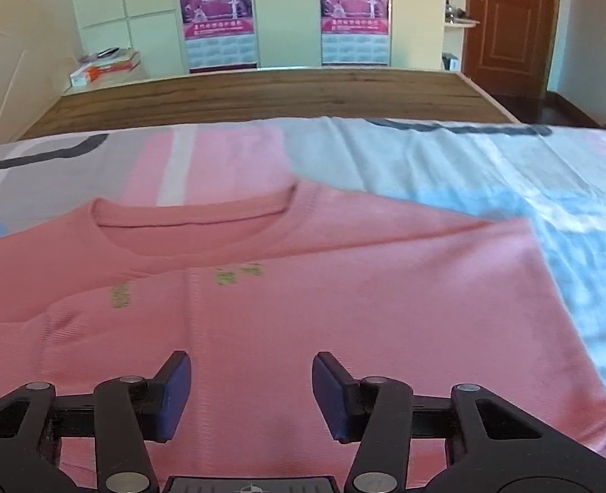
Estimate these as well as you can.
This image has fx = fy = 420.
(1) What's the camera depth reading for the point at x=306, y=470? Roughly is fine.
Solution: Roughly 0.2 m
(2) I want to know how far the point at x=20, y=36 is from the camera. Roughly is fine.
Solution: Roughly 1.4 m
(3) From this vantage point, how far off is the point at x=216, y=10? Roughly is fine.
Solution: Roughly 2.0 m
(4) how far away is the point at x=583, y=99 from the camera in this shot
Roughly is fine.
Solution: Roughly 2.5 m
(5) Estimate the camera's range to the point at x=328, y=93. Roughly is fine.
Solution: Roughly 1.6 m
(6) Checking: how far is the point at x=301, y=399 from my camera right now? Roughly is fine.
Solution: Roughly 0.2 m
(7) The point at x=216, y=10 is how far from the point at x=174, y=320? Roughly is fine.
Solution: Roughly 2.3 m
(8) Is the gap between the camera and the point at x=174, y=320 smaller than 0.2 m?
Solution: No
